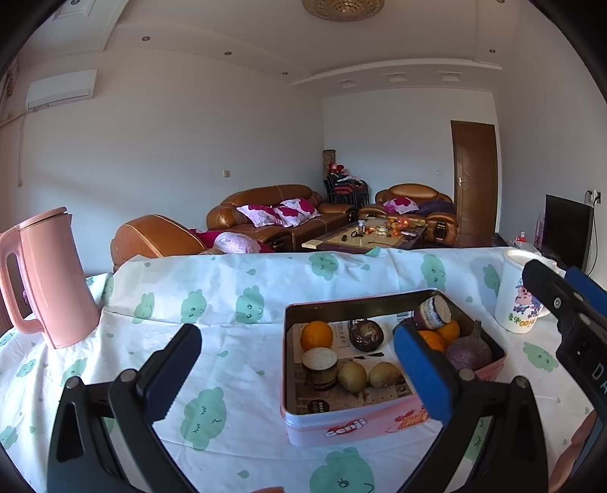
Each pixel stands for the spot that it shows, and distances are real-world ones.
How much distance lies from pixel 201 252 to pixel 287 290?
970mm

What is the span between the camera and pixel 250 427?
0.506ft

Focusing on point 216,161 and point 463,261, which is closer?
point 463,261

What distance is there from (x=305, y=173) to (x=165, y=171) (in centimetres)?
257.3

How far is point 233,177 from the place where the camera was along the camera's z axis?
9.290ft

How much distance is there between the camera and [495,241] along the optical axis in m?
3.006

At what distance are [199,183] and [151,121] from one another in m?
0.967

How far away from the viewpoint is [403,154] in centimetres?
365.1

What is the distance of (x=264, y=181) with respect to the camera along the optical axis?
3272 mm

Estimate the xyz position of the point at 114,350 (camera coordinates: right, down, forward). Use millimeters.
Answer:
(-251, 124, 227)

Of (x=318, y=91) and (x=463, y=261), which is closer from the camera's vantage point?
(x=463, y=261)

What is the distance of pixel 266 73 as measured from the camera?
2847mm

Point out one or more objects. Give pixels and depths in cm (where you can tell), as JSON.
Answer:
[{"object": "tin", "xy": [343, 427], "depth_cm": 12.6}, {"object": "oranges", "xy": [317, 335], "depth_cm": 23.2}, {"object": "kettle", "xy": [53, 277]}, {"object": "kiwis", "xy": [352, 376], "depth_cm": 18.1}]

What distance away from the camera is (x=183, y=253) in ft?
3.614

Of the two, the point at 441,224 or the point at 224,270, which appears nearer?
the point at 224,270

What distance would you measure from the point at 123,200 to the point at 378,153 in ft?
13.613

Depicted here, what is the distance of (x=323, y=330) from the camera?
23.7 cm

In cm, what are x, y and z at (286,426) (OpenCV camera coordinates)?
(-0.7, 11.3, 12.8)
